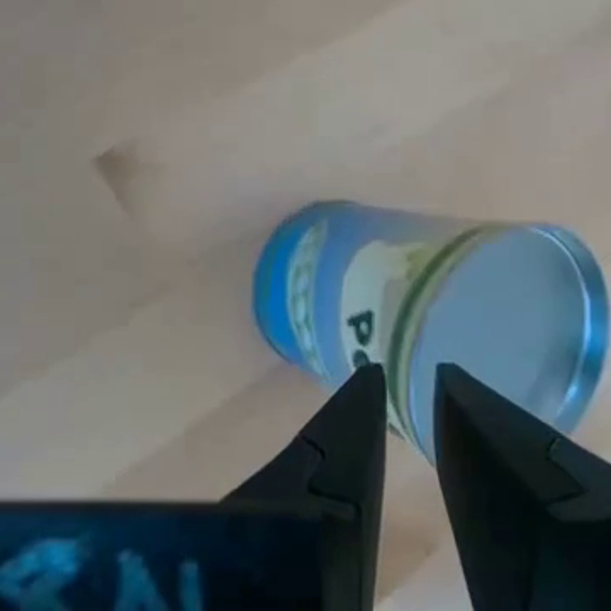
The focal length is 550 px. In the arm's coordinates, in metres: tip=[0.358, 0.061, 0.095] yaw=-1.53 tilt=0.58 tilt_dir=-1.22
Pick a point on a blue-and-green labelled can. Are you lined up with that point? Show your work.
Blue-and-green labelled can: at (431, 314)
Going straight down, the gripper lands at: (218, 308)
Offset right in the image ≈ 0.020 m
Offset up in the image ≈ 0.012 m
Image right, in the arm's axes = (cos(yaw), sin(yaw)) = (cos(-1.53), sin(-1.53)) = (0.041, -0.999)
Image up, in the arm's axes = (-sin(yaw), cos(yaw)) = (0.999, 0.041)
Move = offset right · image right + offset up · image up = 0.020 · (0.041, -0.999) + 0.012 · (0.999, 0.041) = (0.013, -0.019) m
New position = tip + move = (0.358, 0.061) + (0.013, -0.019) = (0.371, 0.042) m
Distance to move = √(0.013² + (-0.019)²) = 0.023 m
Lined up (within 0.02 m)? 0.023 ≥ 0.02, so no
